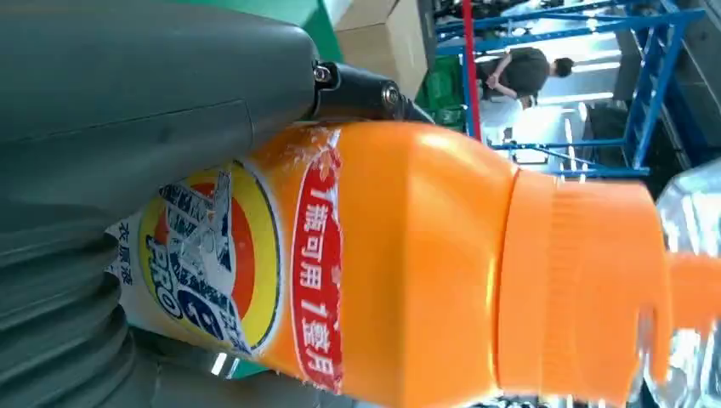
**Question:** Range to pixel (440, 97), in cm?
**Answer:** 274.5 centimetres.

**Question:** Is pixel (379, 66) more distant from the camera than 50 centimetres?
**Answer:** yep

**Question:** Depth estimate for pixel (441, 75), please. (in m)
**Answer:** Close to 2.645 metres.

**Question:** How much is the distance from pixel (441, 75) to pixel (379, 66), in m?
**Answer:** Best guess: 2.063 metres.

